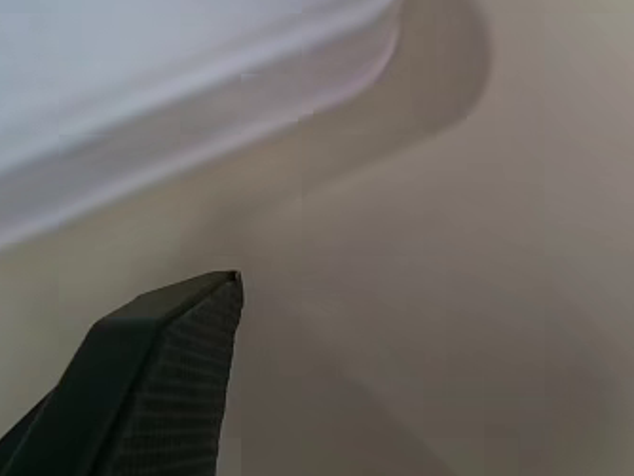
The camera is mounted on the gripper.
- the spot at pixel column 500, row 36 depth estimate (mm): 120
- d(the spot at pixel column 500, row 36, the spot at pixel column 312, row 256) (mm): 48
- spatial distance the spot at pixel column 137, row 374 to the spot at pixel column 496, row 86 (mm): 76
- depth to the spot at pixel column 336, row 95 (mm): 117
